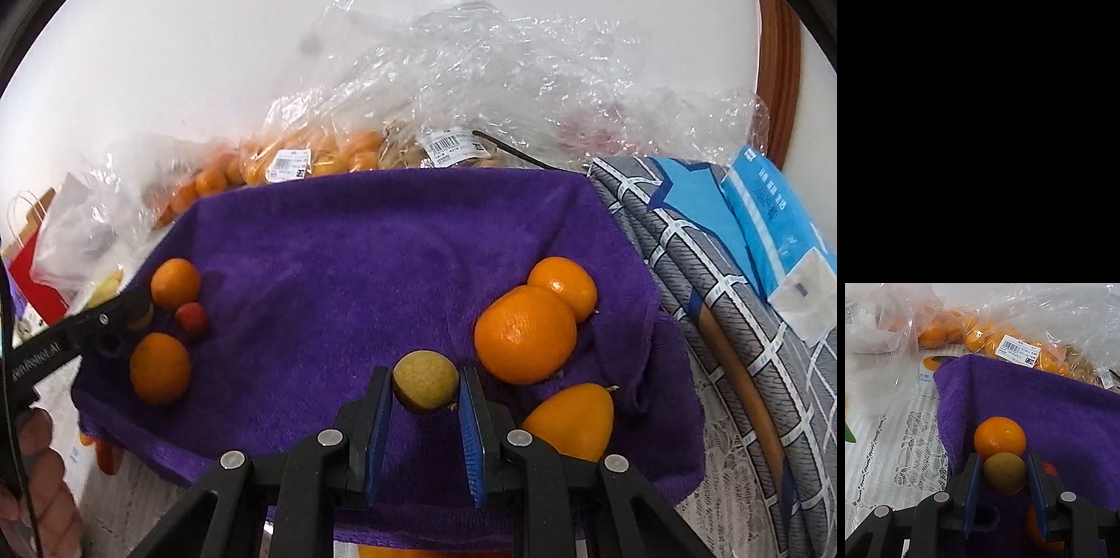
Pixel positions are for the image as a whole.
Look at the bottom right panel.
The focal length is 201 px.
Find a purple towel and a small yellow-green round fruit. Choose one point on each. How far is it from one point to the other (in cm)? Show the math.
Purple towel: at (1072, 417), depth ≈ 23.9 cm
Small yellow-green round fruit: at (1004, 473), depth ≈ 11.5 cm
Offset in the image plane ≈ 8.9 cm
Depth offset = 23.9 − 11.5 = 12.4 cm
Distance = √(offset in the image plane² + depth offset²) = √(8.9² + 12.4²) = 15.3 cm
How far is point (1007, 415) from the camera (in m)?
0.202
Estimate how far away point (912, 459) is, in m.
0.141
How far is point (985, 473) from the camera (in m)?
0.119
